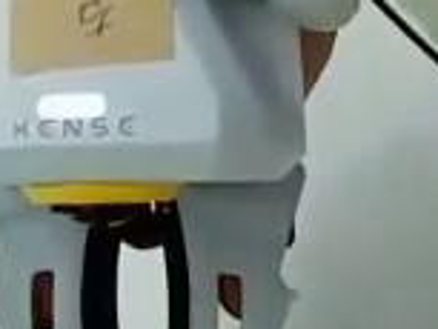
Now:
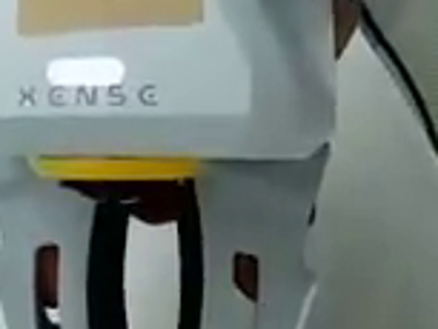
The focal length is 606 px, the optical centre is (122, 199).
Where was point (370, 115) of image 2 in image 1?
out of view
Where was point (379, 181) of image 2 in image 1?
out of view
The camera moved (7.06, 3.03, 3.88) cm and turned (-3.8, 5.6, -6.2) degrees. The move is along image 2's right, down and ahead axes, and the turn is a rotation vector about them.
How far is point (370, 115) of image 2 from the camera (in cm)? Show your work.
Same point in image 1: out of view, so can't triangulate
Estimated depth ≈ 30.5 cm
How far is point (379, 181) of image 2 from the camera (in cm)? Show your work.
Same point in image 1: out of view, so can't triangulate
Estimated depth ≈ 27.8 cm
